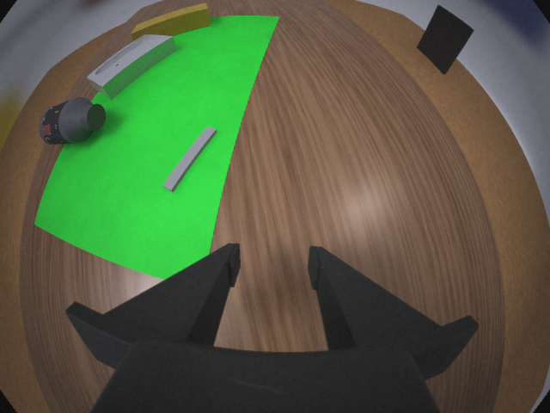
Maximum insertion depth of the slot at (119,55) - 0.005 meters
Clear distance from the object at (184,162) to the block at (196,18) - 0.286 meters
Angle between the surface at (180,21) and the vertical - 1°
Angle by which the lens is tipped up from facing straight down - 20°
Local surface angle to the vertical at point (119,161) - 90°
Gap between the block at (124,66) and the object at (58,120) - 0.030 meters
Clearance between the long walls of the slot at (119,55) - 0.036 meters
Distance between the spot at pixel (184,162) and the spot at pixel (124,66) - 0.205 meters
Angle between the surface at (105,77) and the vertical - 90°
